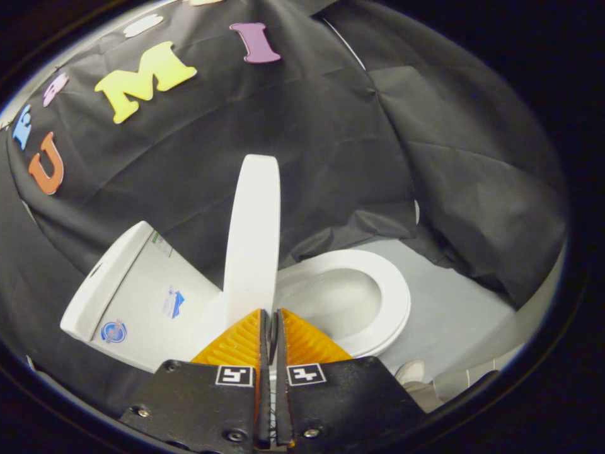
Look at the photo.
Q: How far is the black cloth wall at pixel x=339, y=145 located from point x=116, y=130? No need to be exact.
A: 42 inches
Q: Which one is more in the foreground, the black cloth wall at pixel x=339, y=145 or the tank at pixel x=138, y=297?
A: The tank
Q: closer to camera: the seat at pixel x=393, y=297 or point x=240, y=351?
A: Point x=240, y=351
